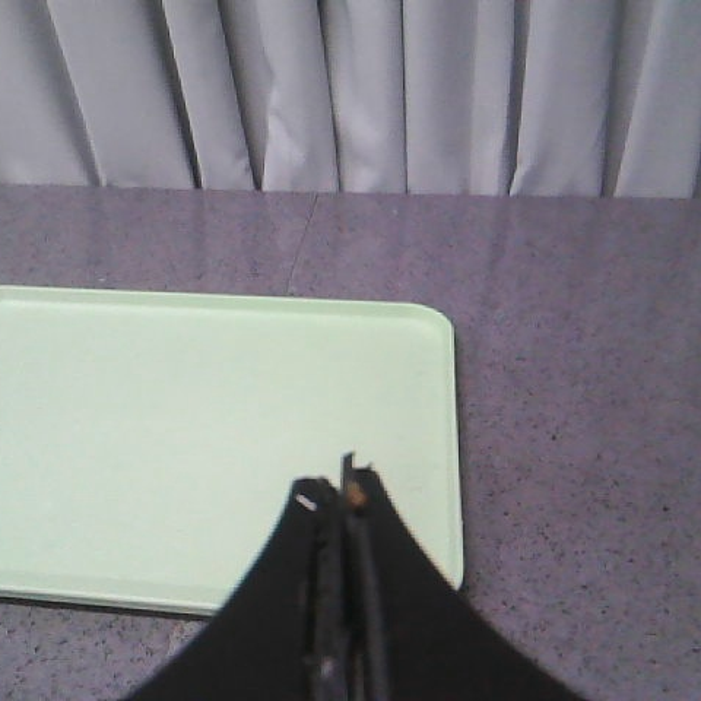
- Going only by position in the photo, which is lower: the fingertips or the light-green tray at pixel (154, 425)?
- In the photo, the fingertips appear lower than the light-green tray at pixel (154, 425).
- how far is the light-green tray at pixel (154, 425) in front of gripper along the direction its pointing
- About 28.7 centimetres, forward only.
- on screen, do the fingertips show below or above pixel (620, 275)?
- In the frame, the fingertips are below pixel (620, 275).
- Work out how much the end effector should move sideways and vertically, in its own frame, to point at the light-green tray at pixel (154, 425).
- Shift 10.7 centimetres left and 13.2 centimetres down.
